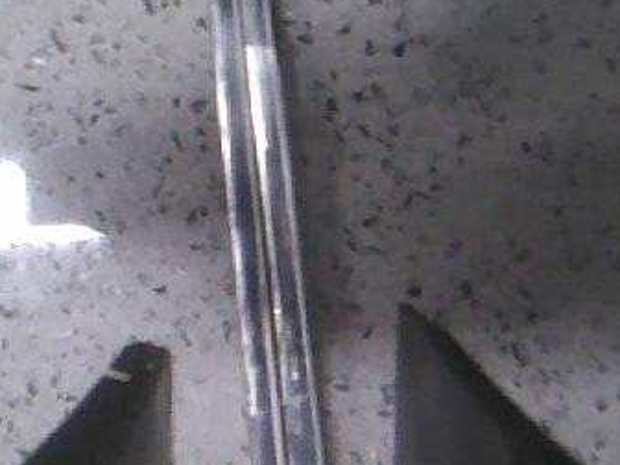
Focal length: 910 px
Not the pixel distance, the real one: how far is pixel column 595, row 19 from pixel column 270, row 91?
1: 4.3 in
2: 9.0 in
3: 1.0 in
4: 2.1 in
4
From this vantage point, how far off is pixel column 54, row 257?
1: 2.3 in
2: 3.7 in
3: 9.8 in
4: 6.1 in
4
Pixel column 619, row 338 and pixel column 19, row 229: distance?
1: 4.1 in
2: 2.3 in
1
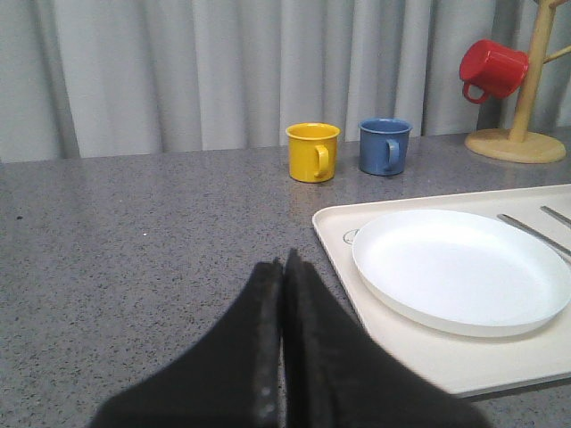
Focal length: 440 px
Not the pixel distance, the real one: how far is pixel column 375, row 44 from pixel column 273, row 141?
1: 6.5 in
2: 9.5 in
2
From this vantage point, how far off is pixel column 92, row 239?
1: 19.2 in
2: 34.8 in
1
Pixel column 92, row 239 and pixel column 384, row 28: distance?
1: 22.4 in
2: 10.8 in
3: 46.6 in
1
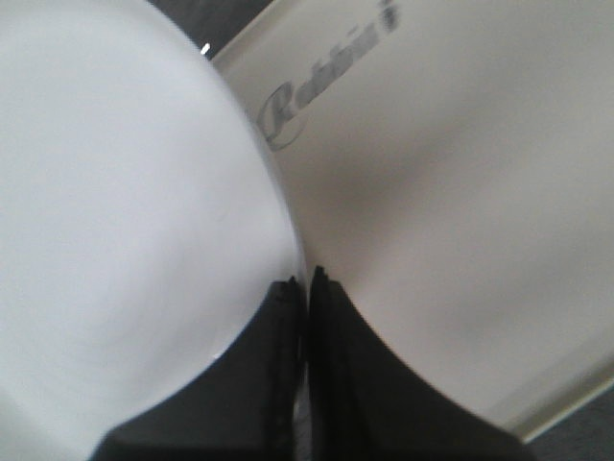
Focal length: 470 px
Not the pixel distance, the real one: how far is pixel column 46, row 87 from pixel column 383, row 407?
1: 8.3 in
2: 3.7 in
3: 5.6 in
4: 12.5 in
3
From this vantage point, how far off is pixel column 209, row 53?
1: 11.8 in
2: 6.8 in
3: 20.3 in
1
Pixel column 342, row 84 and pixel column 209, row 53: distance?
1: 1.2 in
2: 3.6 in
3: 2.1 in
2
